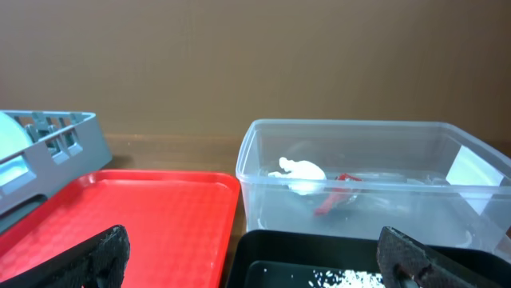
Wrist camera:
How much higher or lower than the tool line is the shallow black rectangular tray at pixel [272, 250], as seen by the wrist camera?
a. 16.6 centimetres down b. 16.6 centimetres up
Answer: a
How far to the left or right of where the gripper is pointing is the shallow black rectangular tray?
a. 2.2 centimetres right b. 2.2 centimetres left
Answer: a
If we only count the gripper's forward direction, how far is the shallow black rectangular tray from the fingertips?
a. 152.9 centimetres b. 70.4 centimetres c. 32.4 centimetres d. 14.9 centimetres
Answer: d
